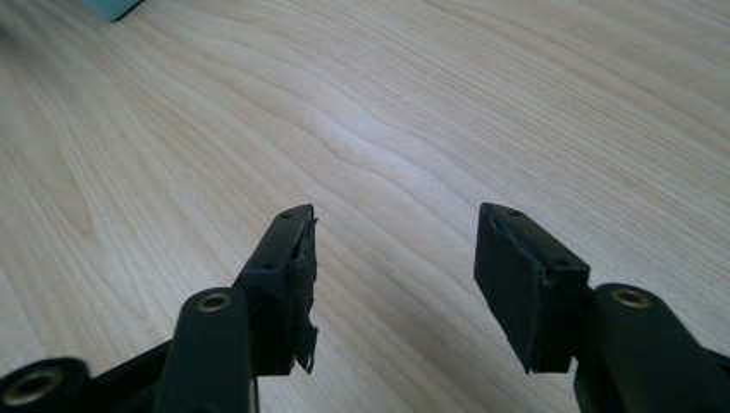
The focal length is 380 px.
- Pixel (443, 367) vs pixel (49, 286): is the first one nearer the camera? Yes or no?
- Yes
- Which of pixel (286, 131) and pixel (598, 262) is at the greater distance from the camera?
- Pixel (286, 131)
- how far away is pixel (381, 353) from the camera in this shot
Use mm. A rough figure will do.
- 137 millimeters
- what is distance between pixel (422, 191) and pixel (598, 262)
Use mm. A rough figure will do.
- 73 millimeters
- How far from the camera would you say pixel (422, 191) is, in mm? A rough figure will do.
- 162 millimeters
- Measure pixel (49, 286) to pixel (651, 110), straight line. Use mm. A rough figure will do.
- 280 millimeters
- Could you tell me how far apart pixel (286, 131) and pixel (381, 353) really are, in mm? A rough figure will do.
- 112 millimeters
